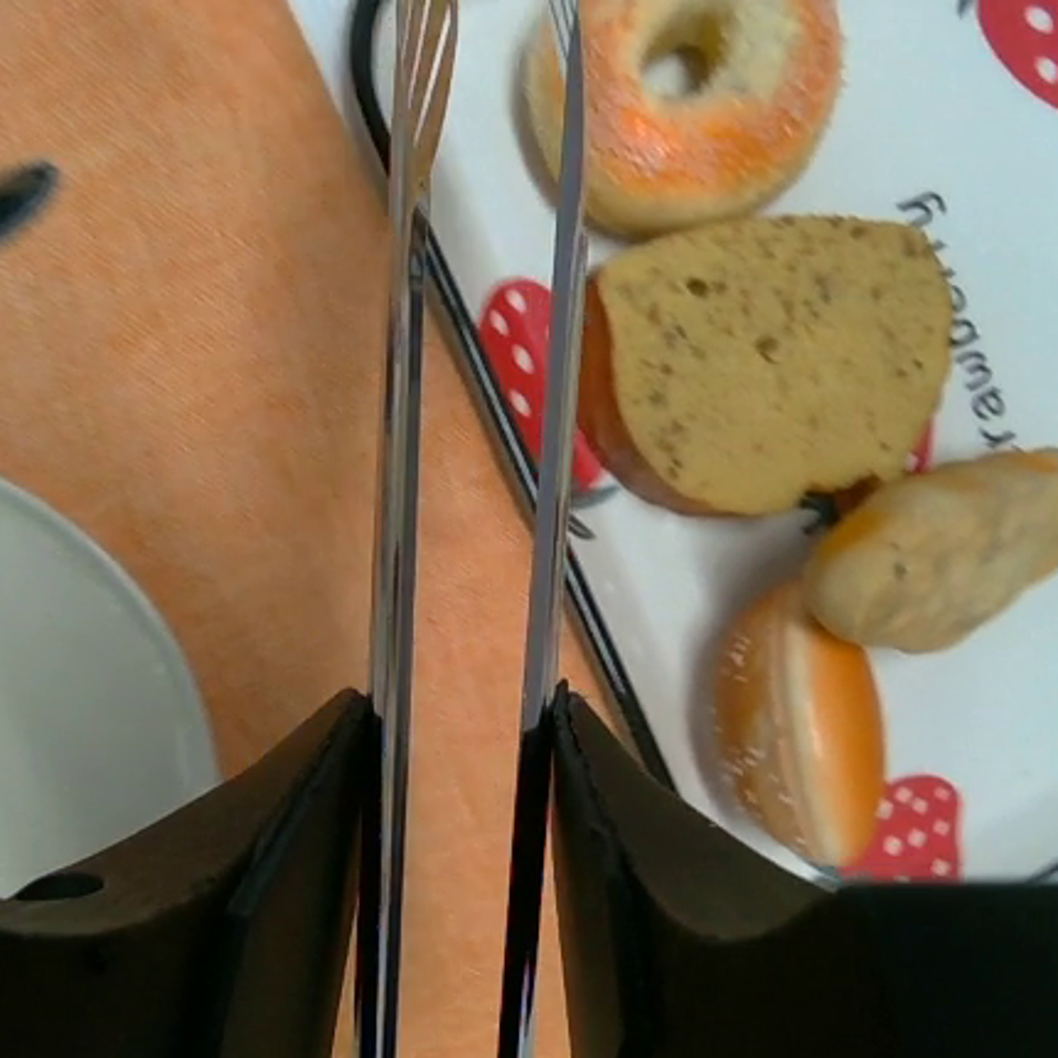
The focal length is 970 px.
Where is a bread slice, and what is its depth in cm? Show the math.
Location: (771, 357)
Endpoints: (584, 366), (950, 366)
Apparent size = 950 − 584 = 366 px
Actual size ≈ 11.5 cm
Depth = focal length × actual size / apparent size = 970 × 11.5 / 366 = 30.5 cm
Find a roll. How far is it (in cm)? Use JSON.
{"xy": [955, 547], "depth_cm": 25.2}
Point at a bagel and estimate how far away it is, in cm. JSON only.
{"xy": [685, 75], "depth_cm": 27.5}
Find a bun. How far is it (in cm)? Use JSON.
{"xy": [795, 727], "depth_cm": 27.0}
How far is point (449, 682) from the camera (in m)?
0.288
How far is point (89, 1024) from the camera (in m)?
0.052
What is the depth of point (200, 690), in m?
0.278
